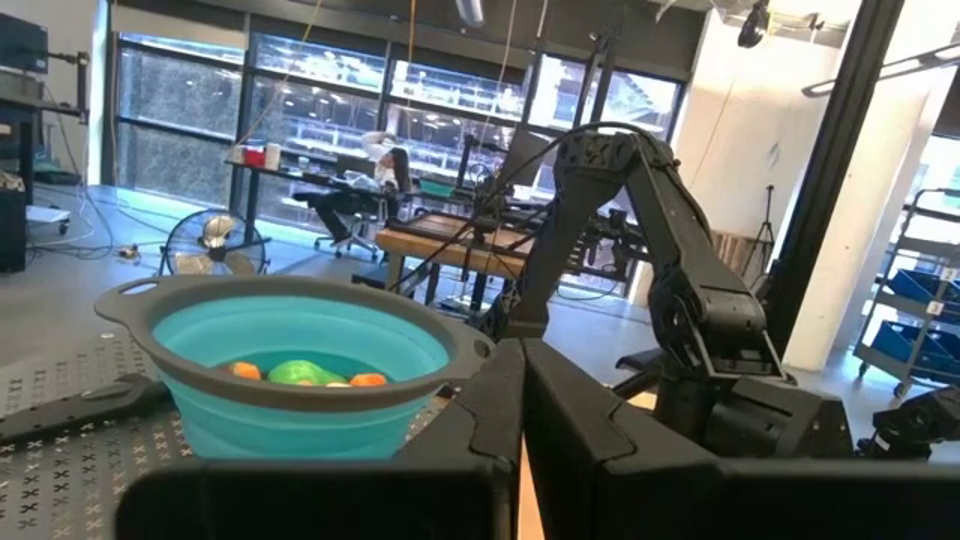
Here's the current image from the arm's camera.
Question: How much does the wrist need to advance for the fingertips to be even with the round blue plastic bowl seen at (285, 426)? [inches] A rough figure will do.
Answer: roughly 4 inches

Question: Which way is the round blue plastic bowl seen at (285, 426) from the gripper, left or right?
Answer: left

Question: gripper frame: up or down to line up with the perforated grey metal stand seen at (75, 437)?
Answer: down

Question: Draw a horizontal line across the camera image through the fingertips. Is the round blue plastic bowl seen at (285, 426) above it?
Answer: no

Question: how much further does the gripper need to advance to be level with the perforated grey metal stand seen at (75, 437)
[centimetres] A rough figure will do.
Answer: roughly 13 centimetres

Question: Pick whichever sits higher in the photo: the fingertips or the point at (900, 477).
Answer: the fingertips

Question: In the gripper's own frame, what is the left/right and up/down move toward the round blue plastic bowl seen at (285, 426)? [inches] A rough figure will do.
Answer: left: 4 inches, down: 4 inches

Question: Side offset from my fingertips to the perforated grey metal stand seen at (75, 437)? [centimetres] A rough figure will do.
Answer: left: 25 centimetres

